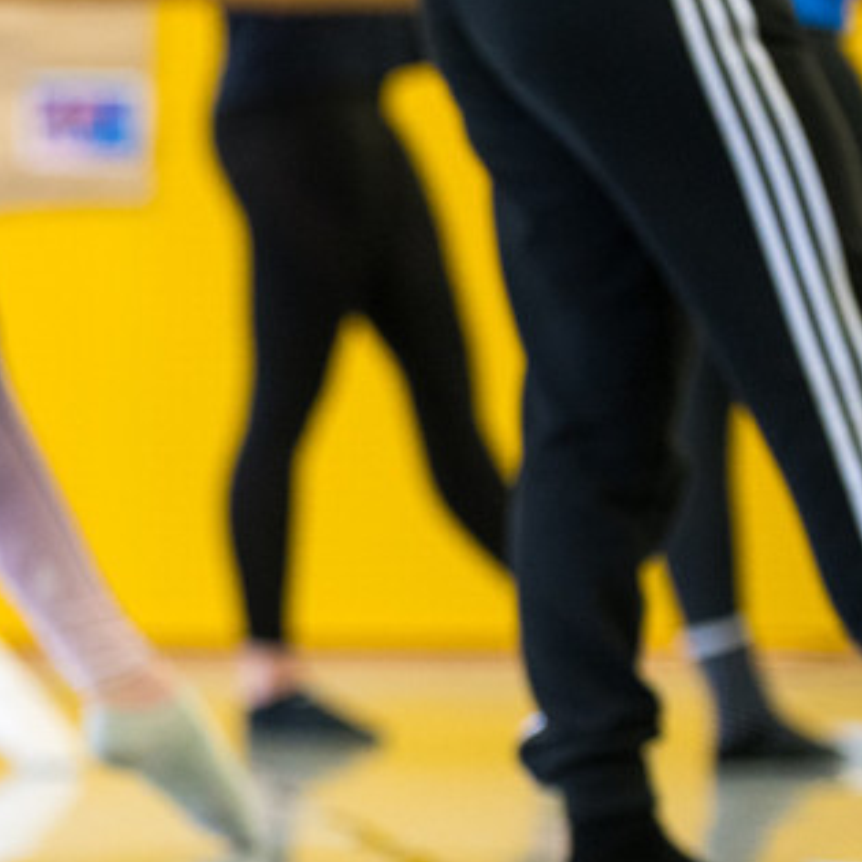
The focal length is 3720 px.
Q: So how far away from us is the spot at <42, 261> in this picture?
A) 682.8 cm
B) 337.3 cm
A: A
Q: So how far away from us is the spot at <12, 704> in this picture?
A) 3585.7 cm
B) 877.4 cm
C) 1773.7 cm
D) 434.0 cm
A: D
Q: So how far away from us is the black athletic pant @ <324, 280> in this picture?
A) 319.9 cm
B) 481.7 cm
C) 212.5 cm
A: B
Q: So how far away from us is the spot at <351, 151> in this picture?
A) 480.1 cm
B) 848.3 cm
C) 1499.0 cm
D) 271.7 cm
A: A
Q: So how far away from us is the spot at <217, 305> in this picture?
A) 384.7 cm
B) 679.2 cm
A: B
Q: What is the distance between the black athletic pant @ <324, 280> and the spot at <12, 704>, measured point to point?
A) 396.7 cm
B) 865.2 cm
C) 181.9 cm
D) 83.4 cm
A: D
